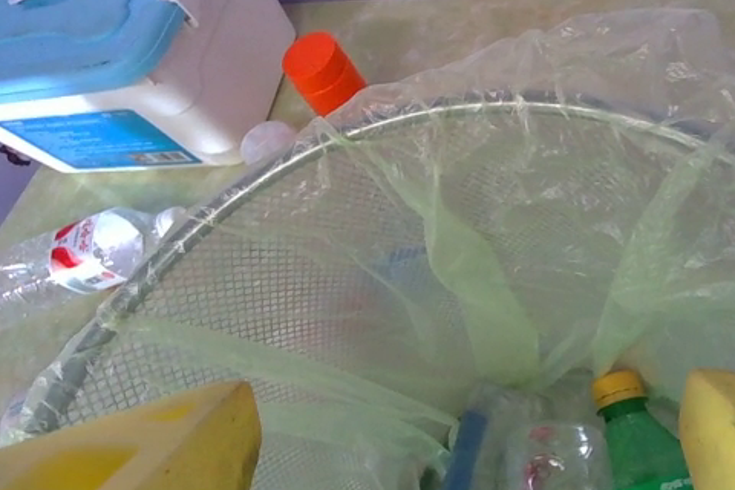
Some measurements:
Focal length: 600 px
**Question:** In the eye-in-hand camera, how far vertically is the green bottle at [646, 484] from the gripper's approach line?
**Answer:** down: 8.3 in

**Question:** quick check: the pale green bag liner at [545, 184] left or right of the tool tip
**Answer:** right

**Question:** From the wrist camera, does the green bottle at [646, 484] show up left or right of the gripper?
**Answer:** right

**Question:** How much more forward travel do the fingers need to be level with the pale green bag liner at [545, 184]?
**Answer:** 4.4 in

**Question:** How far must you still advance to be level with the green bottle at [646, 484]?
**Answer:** 5.7 in

